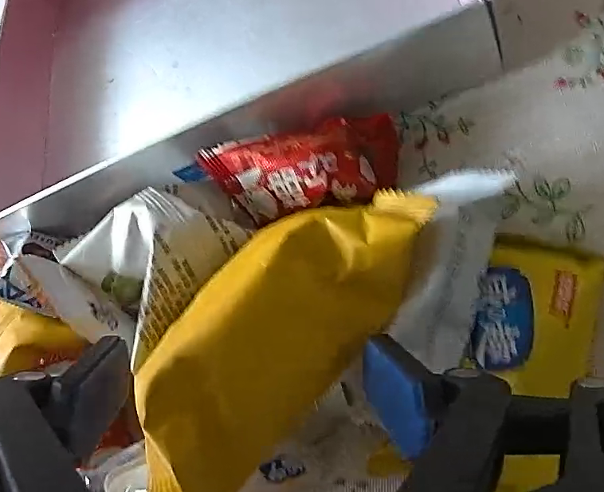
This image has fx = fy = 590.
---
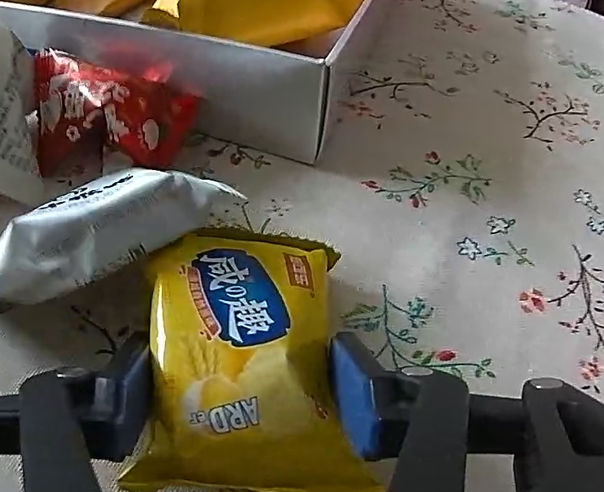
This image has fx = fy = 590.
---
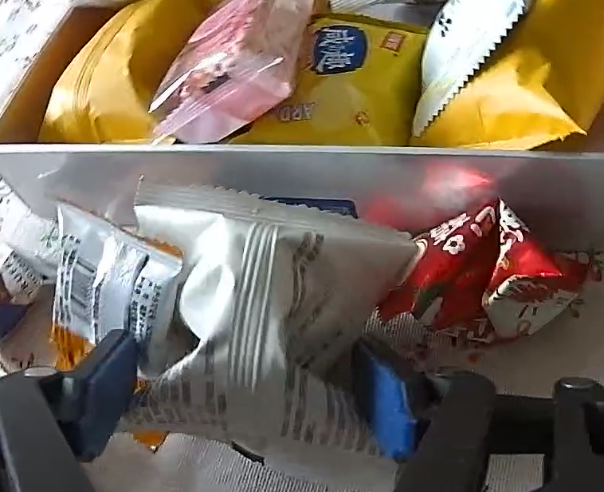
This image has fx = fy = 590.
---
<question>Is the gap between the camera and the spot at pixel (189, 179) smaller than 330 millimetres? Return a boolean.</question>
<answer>true</answer>
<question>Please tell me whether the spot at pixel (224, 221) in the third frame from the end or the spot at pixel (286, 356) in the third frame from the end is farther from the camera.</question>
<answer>the spot at pixel (224, 221) in the third frame from the end</answer>
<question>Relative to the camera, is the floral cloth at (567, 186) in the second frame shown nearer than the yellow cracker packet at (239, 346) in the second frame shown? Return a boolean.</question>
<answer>false</answer>
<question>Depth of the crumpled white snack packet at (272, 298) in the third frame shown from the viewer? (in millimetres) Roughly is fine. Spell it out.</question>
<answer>one hundred nineteen millimetres</answer>
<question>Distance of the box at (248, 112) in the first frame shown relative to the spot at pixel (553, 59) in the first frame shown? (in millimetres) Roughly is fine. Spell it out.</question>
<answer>one hundred twenty-four millimetres</answer>
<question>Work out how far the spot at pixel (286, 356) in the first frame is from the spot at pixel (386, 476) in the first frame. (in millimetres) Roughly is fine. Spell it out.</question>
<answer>sixty-nine millimetres</answer>
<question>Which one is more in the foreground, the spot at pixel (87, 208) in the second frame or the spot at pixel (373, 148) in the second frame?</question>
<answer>the spot at pixel (87, 208) in the second frame</answer>
